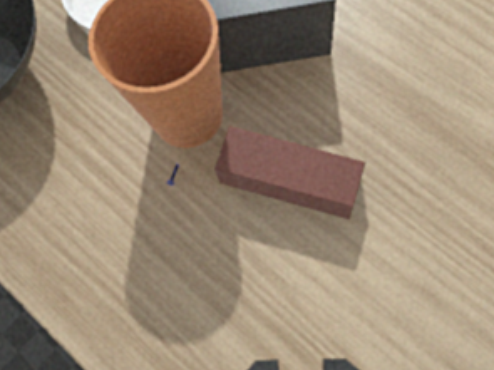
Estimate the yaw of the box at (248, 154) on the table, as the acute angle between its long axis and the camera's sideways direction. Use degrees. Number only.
18
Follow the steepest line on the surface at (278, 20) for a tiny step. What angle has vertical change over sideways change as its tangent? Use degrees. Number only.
90
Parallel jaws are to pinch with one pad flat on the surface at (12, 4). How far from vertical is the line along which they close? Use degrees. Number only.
55
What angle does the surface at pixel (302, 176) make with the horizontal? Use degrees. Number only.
0
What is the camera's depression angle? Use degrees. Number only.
70
